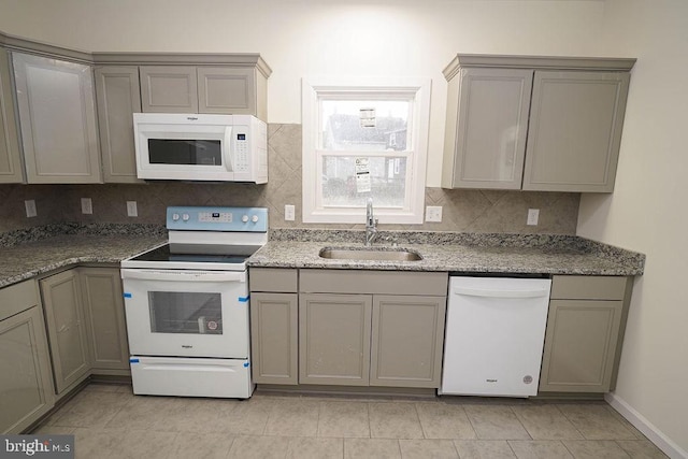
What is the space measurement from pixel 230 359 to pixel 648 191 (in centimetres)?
264

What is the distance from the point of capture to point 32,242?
95.4 inches

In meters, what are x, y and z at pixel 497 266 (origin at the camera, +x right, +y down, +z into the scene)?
(0.91, 0.22, 2.01)

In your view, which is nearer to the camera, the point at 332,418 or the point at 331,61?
the point at 332,418

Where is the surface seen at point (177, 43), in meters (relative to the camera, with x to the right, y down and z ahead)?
(-1.21, -1.36, 2.47)

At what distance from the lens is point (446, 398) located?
2.21 m

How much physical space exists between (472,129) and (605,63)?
853 millimetres

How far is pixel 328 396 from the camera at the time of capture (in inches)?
87.4

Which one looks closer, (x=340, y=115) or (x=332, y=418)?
(x=332, y=418)

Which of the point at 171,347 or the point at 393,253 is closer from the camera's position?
the point at 171,347

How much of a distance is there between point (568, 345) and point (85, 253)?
3.05 meters

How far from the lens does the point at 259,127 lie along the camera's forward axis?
2.28 m

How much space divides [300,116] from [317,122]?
13 cm

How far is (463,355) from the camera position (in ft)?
6.88

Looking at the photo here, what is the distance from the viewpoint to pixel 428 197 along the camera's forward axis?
8.41 feet

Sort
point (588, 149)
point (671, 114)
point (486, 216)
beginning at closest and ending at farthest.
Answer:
point (671, 114) < point (588, 149) < point (486, 216)

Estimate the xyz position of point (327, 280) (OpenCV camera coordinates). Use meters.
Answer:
(-0.10, 0.30, 2.04)

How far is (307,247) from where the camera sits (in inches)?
94.6

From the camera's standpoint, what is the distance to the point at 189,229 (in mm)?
2508

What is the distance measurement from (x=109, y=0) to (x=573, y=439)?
4124 mm

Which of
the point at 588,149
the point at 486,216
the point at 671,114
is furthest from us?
the point at 486,216

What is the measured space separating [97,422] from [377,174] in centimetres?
237

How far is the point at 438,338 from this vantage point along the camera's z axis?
2.09 metres
